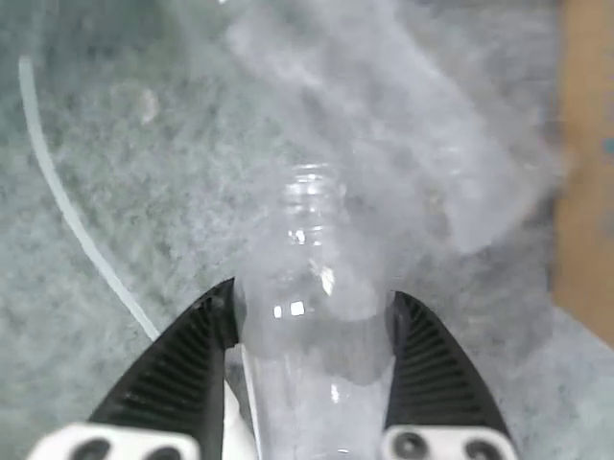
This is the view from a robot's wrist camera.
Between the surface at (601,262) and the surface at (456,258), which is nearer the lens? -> The surface at (601,262)
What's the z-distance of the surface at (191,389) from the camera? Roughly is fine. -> About 90 millimeters
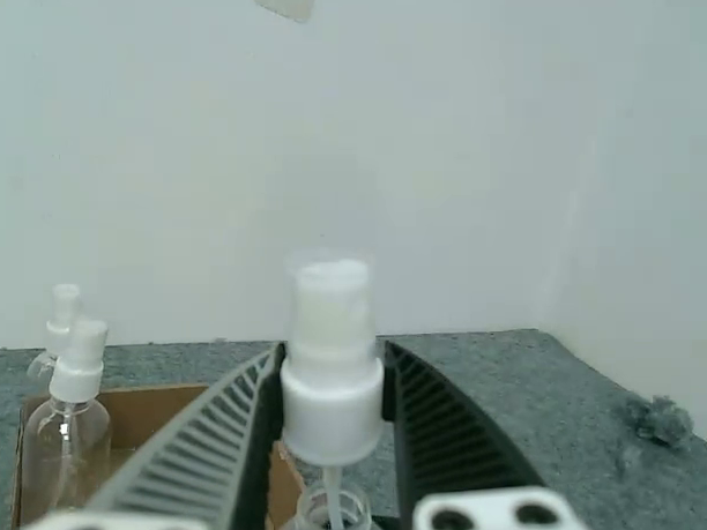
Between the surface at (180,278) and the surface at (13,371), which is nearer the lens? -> The surface at (13,371)
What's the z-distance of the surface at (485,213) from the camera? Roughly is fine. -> About 708 millimeters
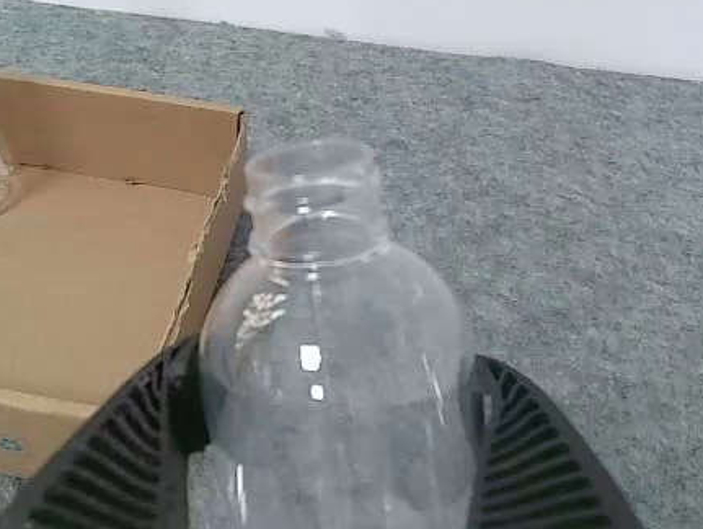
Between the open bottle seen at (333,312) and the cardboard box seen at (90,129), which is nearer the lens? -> The open bottle
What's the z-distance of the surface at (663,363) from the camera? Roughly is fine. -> About 324 millimeters
